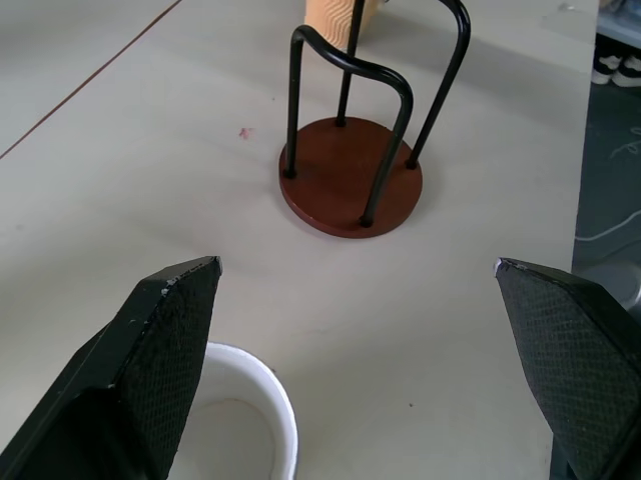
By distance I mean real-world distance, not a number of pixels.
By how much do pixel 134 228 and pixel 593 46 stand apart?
0.472 m

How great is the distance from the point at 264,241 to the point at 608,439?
0.711ft

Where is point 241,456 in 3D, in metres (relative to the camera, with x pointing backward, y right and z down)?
(-0.200, -0.040, 0.110)

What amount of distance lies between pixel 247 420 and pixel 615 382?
0.602ft

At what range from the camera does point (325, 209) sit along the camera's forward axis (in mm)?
265

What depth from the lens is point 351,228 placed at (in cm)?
26.2

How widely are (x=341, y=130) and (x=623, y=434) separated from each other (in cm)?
26.6

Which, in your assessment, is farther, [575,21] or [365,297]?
[575,21]

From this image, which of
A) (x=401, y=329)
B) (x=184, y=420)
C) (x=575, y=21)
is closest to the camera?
(x=184, y=420)

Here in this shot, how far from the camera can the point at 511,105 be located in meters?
0.346

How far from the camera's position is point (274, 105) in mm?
316

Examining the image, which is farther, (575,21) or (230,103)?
(575,21)

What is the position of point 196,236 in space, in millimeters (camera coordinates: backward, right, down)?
(-256, -80, -3)

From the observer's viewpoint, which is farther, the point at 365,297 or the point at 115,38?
the point at 115,38

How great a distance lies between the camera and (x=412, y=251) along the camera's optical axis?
0.880 ft

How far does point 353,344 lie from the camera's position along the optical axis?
23.6 cm

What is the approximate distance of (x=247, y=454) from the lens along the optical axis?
201 mm

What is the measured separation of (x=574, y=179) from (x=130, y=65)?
0.371m

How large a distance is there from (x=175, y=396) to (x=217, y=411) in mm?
150

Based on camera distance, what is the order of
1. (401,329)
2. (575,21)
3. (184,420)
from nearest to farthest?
(184,420)
(401,329)
(575,21)

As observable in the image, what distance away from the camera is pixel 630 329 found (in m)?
0.065

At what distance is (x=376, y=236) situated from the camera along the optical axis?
27.0cm

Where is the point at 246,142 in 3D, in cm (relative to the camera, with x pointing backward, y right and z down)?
(-29.5, -5.5, -7.4)
